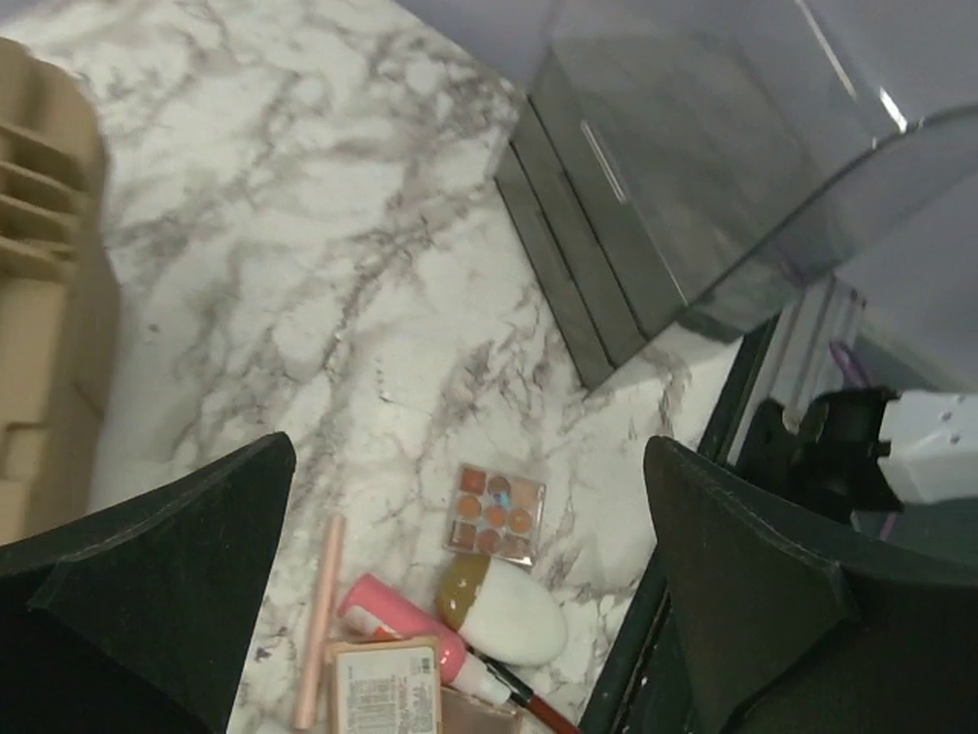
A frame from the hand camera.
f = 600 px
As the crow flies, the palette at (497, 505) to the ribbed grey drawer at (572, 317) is 17.4 centimeters.
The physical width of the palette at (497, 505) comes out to 7.0 centimeters.
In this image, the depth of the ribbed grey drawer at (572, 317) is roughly 51.9 centimeters.
